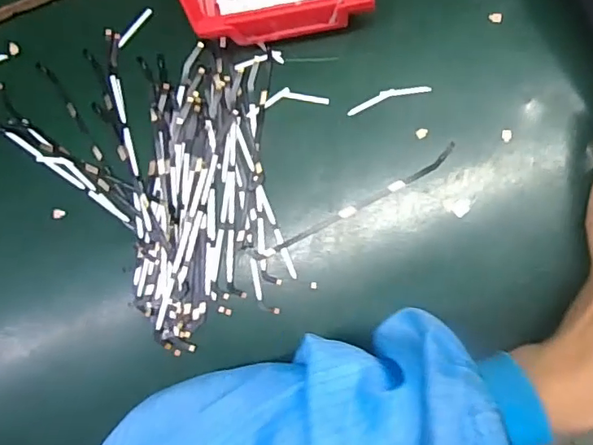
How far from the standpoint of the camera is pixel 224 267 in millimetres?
333

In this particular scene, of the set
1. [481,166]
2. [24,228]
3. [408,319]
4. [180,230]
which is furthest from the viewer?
[24,228]

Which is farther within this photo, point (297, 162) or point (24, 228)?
point (24, 228)

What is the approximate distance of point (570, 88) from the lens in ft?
0.966

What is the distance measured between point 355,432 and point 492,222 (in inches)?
5.81

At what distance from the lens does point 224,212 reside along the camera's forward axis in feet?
1.101

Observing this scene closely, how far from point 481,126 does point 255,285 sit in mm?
170

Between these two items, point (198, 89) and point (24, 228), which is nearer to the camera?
point (198, 89)

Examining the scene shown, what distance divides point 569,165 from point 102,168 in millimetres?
289

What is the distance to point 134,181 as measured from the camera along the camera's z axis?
347 mm

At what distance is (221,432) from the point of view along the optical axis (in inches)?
9.66

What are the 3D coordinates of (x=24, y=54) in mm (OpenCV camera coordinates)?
(-177, -111, 366)

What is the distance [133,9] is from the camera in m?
0.350

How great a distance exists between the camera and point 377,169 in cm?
32.0

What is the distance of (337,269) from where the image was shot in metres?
0.322

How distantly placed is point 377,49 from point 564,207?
14.9 cm

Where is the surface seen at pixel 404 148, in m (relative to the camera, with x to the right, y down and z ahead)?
(0.067, -0.046, 0.317)

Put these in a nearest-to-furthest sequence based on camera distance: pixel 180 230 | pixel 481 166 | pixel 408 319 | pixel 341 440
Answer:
pixel 341 440 → pixel 408 319 → pixel 481 166 → pixel 180 230

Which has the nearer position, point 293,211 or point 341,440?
point 341,440

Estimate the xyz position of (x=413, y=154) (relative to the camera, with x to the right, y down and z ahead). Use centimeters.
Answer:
(7.2, -4.2, 31.6)

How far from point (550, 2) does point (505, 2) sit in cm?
2.6

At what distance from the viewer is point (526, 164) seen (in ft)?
0.982

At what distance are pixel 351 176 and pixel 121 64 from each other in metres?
0.167
